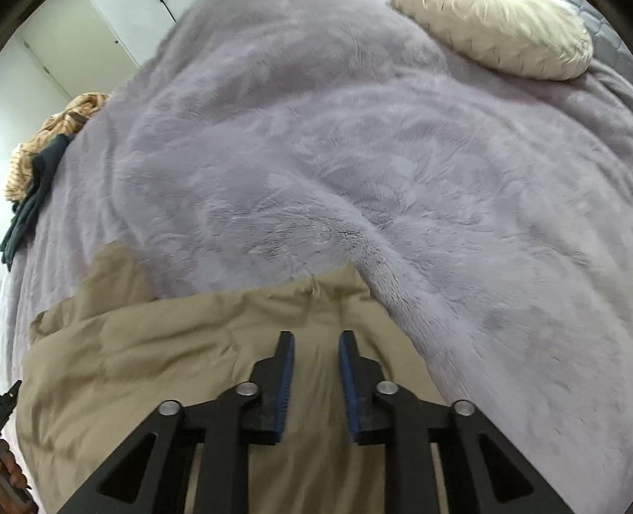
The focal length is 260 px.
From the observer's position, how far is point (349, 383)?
0.282 ft

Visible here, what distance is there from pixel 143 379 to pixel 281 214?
14.7 centimetres

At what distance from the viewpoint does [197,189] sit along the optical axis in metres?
0.221

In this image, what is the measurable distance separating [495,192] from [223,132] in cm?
27.6

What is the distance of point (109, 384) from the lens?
0.101m

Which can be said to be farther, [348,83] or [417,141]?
[348,83]

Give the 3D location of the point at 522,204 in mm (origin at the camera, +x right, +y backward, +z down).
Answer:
(166, -156, -46)

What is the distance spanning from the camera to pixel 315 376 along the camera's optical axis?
115mm

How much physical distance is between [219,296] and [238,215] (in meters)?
0.083

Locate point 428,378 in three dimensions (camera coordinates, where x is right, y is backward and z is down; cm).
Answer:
(5.5, -10.8, 5.8)

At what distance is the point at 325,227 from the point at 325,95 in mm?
188

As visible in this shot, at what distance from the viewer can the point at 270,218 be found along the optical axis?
0.191 meters

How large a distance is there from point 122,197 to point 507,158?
1.373 ft

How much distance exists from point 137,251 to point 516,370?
1.106 ft

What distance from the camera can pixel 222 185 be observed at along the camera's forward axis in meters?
0.217

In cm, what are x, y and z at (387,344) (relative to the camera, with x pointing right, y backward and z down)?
(3.5, -11.9, 4.3)

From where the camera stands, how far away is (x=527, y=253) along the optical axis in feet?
0.464

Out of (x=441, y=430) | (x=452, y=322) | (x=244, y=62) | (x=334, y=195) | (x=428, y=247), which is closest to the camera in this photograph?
(x=441, y=430)

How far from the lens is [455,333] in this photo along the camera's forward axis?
13.3 centimetres

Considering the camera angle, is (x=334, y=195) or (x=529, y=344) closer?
(x=529, y=344)

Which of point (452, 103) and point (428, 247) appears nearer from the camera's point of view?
point (428, 247)

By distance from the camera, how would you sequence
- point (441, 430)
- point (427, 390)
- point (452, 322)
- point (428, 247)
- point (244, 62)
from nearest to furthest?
point (441, 430) < point (427, 390) < point (452, 322) < point (428, 247) < point (244, 62)

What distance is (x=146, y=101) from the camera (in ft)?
1.152
